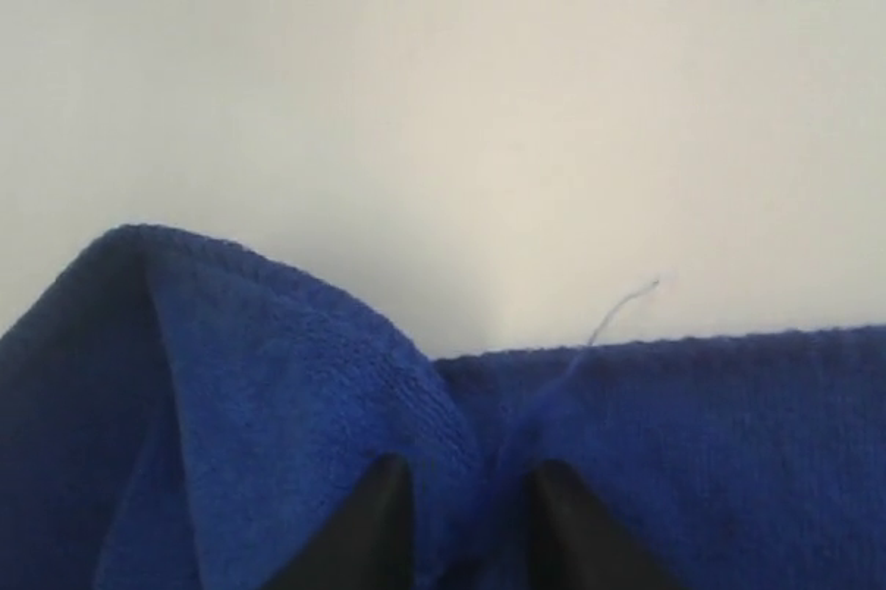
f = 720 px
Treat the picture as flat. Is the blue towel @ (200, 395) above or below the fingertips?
The blue towel @ (200, 395) appears above the fingertips in the picture.

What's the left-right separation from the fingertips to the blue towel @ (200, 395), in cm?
Maybe 5.2 cm left.

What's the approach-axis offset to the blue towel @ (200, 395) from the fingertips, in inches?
1.1 in.

